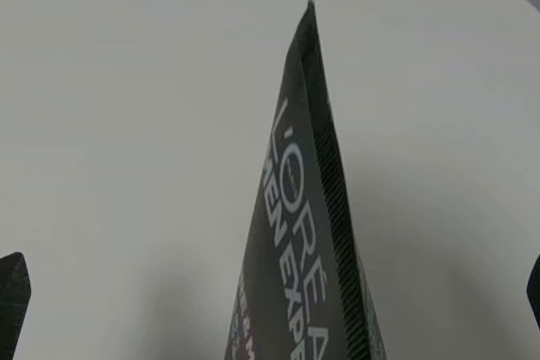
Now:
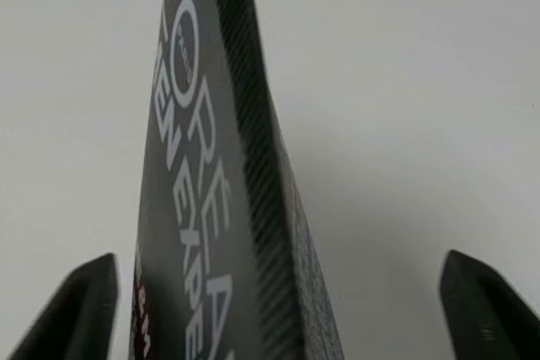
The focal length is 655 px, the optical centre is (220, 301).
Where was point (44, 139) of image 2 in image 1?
[136, 172]
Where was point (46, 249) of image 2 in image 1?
[141, 267]
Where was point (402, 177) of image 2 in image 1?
[441, 208]
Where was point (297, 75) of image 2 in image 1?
[351, 116]
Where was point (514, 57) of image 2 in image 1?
out of view
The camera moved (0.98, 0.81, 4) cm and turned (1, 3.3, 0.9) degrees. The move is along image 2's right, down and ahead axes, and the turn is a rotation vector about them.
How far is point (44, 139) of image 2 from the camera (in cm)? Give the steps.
Match in image 1: (136, 172)
Lens distortion: small
With the camera's turn undone = (136, 172) rotated by (-1, -3.3, -0.9) degrees = (96, 184)
Disparity in x = 96 - 44 = 52 px
Pixels from centre = 96 - 220 = -124 px
Depth = (focal length · move right - pixels from centre · move ahead) / disparity = (655 · 0.98 - (-124) · 4) / 52 = (641.9 - (-496)) / 52 = 1137.9 / 52 = 21.9 cm
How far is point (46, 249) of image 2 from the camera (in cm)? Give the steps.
Match in image 1: (141, 267)
Lens distortion: small
With the camera's turn undone = (141, 267) rotated by (-1, -3.3, -0.9) degrees = (102, 280)
Disparity in x = 102 - 46 = 56 px
Pixels from centre = 102 - 220 = -118 px
Depth = (focal length · move right - pixels from centre · move ahead) / disparity = (655 · 0.98 - (-118) · 4) / 56 = (641.9 - (-472)) / 56 = 1113.9 / 56 = 19.9 cm
